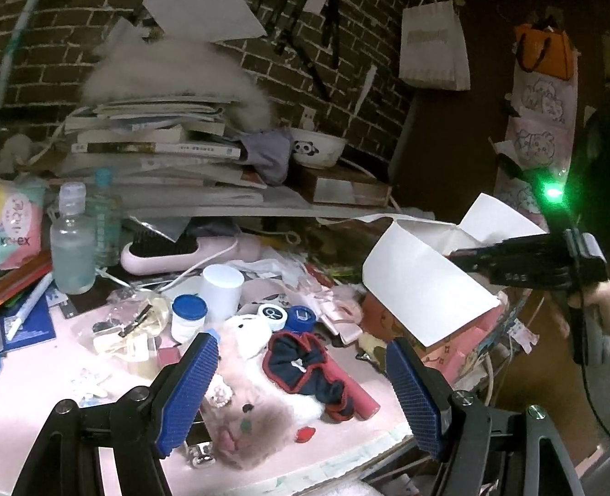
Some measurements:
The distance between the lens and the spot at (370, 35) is 0.667 m.
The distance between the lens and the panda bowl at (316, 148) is 0.442 m.
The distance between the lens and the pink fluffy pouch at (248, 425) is 0.136 m.
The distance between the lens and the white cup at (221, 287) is 0.232 m.
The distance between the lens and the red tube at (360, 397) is 0.203 m.
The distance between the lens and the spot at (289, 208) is 0.396 m.
